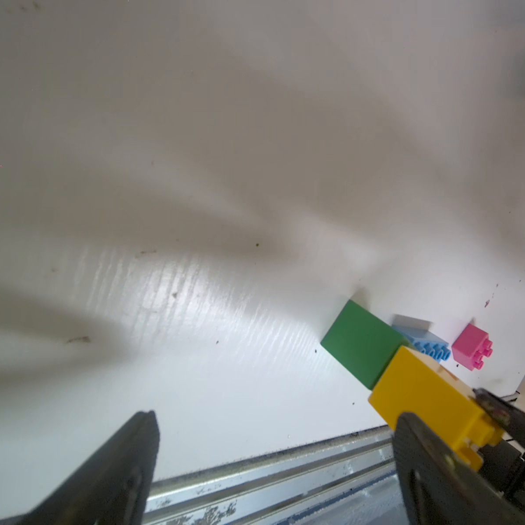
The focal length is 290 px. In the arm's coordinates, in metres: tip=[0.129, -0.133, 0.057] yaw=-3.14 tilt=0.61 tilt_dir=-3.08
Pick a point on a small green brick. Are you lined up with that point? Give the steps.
Small green brick: pixel (363, 343)
Going straight down, the gripper lands at: (215, 343)
Error right in the image: about 0.076 m
Error up in the image: about -0.020 m
Image right, in the arm's axes = (cos(yaw), sin(yaw)) = (cos(-3.14), sin(-3.14)) = (-1.000, -0.002)
Image up, in the arm's axes = (-sin(yaw), cos(yaw)) = (0.002, -1.000)
Move = error right * image right + error up * image up = 0.076 * (-1.000, -0.002) + (-0.020) * (0.002, -1.000) = (-0.076, 0.020) m
Goal = tip + move = (0.129, -0.133) + (-0.076, 0.020) = (0.053, -0.113) m
Distance to move = sqrt((-0.076)^2 + 0.020^2) = 0.079 m
Lined up (within 0.02 m)? 0.079 >= 0.02, so no
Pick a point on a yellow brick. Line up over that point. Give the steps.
Yellow brick: pixel (415, 387)
Going straight down, the gripper lands at: (215, 343)
Error right in the image: about 0.075 m
Error up in the image: about -0.022 m
Image right, in the arm's axes = (cos(yaw), sin(yaw)) = (cos(-3.14), sin(-3.14)) = (-1.000, -0.002)
Image up, in the arm's axes = (-sin(yaw), cos(yaw)) = (0.002, -1.000)
Move = error right * image right + error up * image up = 0.075 * (-1.000, -0.002) + (-0.022) * (0.002, -1.000) = (-0.075, 0.022) m
Goal = tip + move = (0.129, -0.133) + (-0.075, 0.022) = (0.054, -0.111) m
Distance to move = sqrt((-0.075)^2 + 0.022^2) = 0.078 m
Lined up before the move (within 0.02 m)? 0.078 >= 0.02, so no
